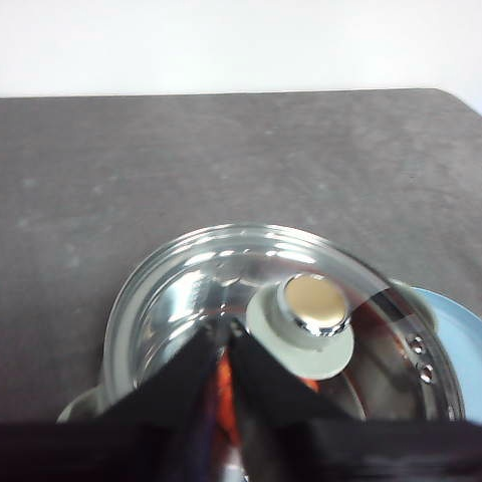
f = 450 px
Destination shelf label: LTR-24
Q1. How far off are the gripper fingertips from the knob at x=302, y=323?
A1. 13 cm

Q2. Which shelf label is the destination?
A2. The destination shelf label is LTR-24.

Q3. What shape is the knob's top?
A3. Round

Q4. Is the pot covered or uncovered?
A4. Covered

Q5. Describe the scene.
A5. A pot with a clear, metal-rimmed lid sits on a dark grey surface, with something orange-red visible beneath the lid. Part of a light blue item shows at the right, and blurry dark gripper parts fill the bottom edge. The background behind the surface is white.

